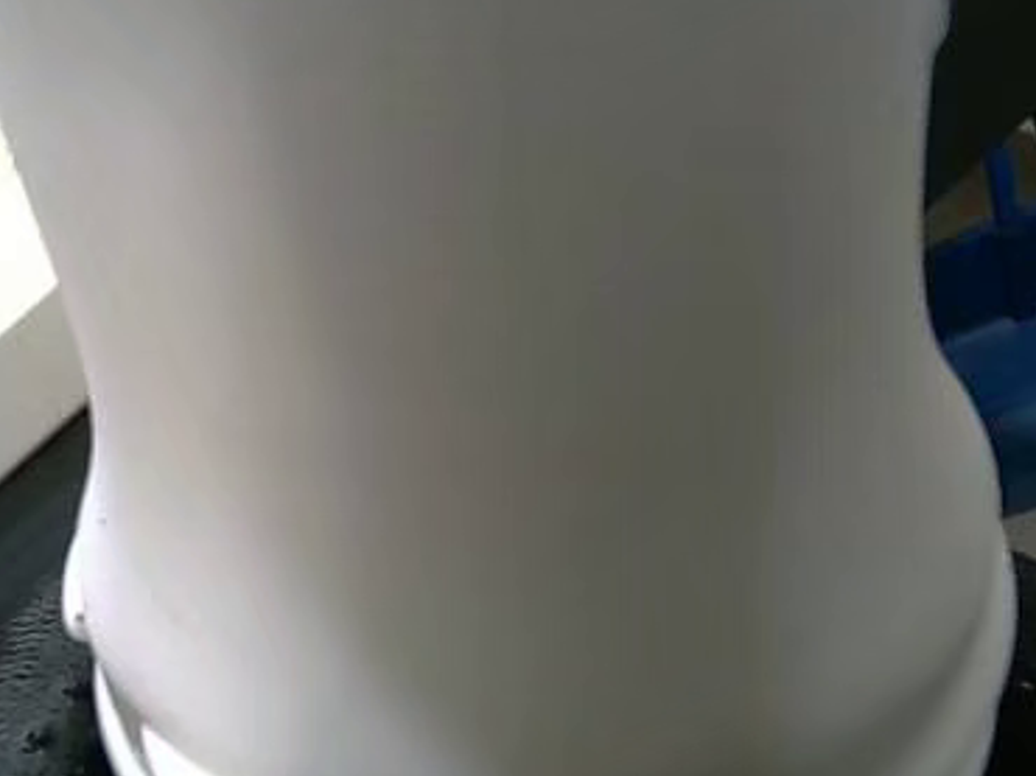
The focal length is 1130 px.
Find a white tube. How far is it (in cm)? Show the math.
Location: (541, 592)
Endpoints: (97, 456), (960, 395)
Apparent span = √((960 − 97)² + (456 − 395)²) = 865 px
Real span ≈ 4.9 cm
Distance = focal length × real span / apparent span = 1130 × 4.9 / 865 = 6.4 cm
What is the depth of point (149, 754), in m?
0.062
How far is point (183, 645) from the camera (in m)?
0.061
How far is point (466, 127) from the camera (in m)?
0.050
